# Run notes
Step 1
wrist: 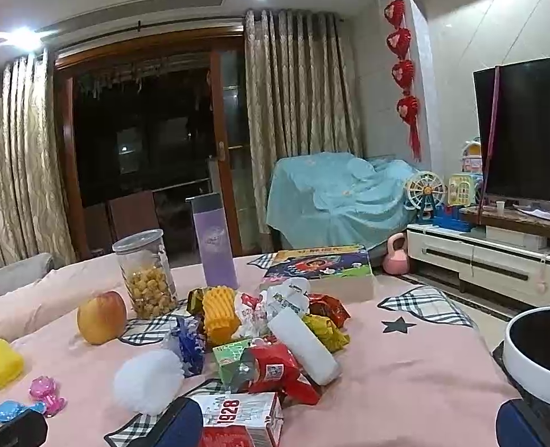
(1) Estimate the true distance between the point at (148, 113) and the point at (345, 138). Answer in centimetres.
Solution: 200 centimetres
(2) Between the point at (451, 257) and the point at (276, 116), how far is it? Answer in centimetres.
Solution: 181 centimetres
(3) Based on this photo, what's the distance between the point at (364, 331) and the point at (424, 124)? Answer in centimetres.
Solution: 206 centimetres
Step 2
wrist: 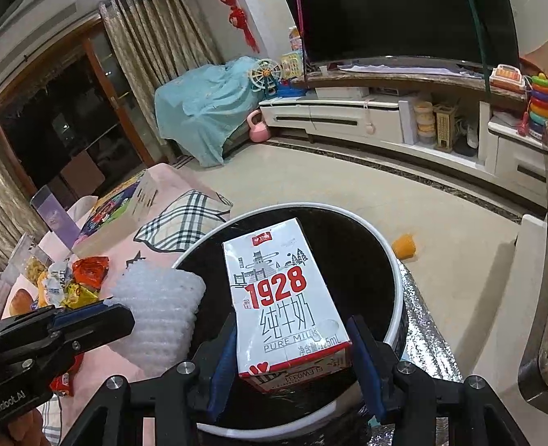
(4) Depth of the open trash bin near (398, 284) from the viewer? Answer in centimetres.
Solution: 13 centimetres
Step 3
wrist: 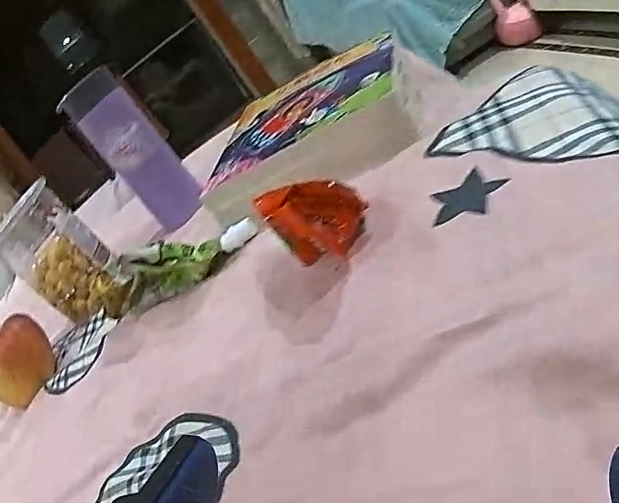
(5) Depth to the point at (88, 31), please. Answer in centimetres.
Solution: 303 centimetres
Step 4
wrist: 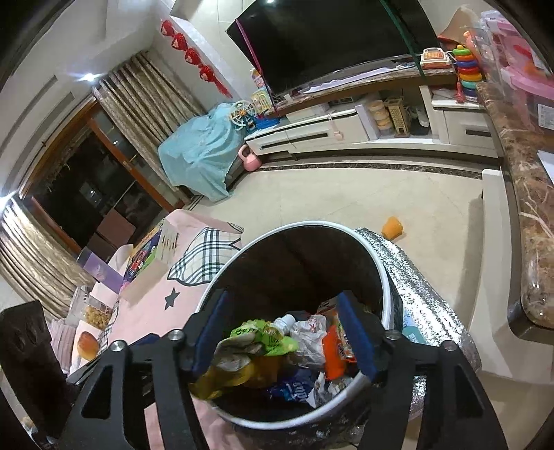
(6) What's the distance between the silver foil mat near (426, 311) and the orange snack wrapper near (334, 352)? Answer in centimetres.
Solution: 29 centimetres
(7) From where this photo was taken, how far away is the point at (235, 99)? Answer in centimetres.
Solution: 173 centimetres
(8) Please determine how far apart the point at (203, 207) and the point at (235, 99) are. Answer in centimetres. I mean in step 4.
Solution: 115 centimetres
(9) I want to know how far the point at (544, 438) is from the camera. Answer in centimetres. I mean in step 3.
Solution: 14 centimetres
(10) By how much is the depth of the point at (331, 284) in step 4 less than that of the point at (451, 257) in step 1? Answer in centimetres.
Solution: 140 centimetres
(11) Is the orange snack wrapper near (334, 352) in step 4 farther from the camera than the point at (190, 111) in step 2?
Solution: nope
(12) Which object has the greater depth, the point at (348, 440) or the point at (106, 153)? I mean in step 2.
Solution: the point at (106, 153)
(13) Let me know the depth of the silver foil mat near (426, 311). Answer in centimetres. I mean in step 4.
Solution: 34 centimetres
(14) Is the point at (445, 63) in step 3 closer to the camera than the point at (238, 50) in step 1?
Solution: yep
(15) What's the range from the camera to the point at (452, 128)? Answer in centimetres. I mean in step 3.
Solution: 34 centimetres
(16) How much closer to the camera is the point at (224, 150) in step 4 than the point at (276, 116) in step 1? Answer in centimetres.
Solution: 109 centimetres
